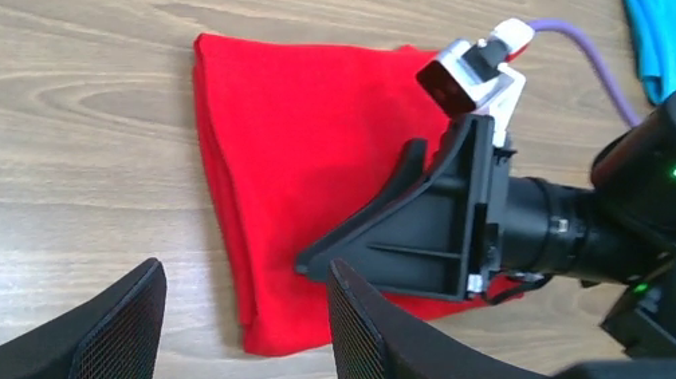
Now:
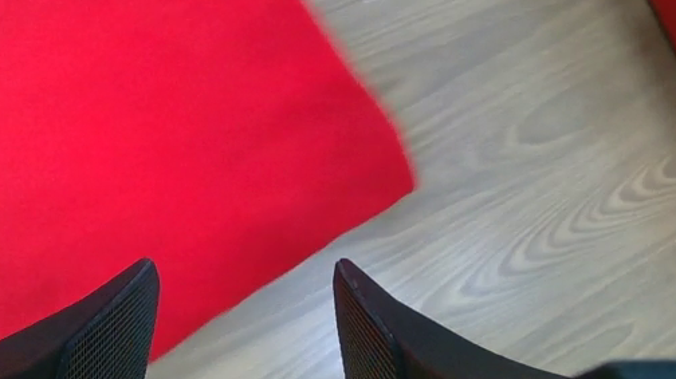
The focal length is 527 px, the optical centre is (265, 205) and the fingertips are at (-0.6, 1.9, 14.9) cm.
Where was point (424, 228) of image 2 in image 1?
[512, 337]
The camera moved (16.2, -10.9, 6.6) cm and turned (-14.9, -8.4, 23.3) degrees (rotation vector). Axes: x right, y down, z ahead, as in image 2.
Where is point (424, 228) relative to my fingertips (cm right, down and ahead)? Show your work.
Same point in image 1: (512, 337)
Lens distortion: small
With the camera's turn undone = (512, 337) rotated by (14.9, 8.4, -23.3) degrees = (618, 73)
Parallax in x = 618 - 424 = 194 px
Pixels from centre = 618 - 265 = 353 px
Depth = (focal length · move right - pixels from centre · move ahead) / parallax = (527 · 16.2 - 353 · 6.6) / 194 = (8537.4 - 2329.8) / 194 = 6207.6 / 194 = 32.0 cm
Right of the camera = (x - centre x) · depth / focal length = (424 - 265) · 32.0 / 527 = 9.7 cm
Down from the camera = (y - centre y) · depth / focal length = (228 - 205) · 32.0 / 527 = 1.4 cm
Offset = (right, down, depth) - fingertips = (9.7, 1.4, 32.0) - (-0.6, 1.9, 14.9) = (10.3, -0.5, 17.1) cm
Is that point where the fingertips would close? no
